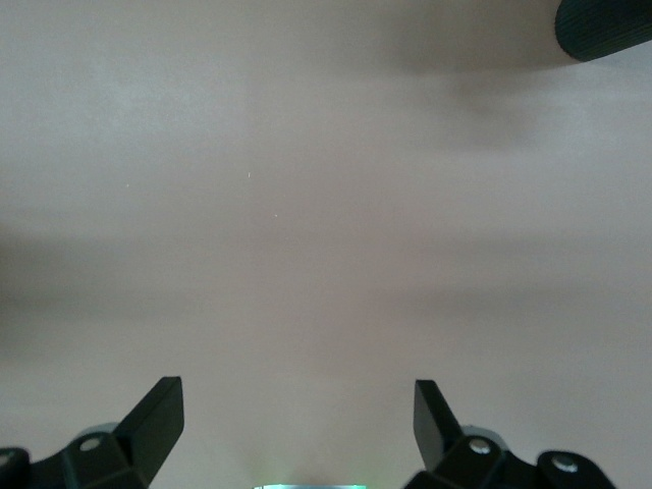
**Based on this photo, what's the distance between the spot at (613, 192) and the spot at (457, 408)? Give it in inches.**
15.5 inches.

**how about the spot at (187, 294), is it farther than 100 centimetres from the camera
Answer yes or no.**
No.

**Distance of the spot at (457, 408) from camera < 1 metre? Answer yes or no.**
Yes.

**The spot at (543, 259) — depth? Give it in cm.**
56.9 centimetres.

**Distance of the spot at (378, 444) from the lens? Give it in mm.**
646 millimetres.

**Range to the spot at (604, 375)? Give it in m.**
0.611 metres.

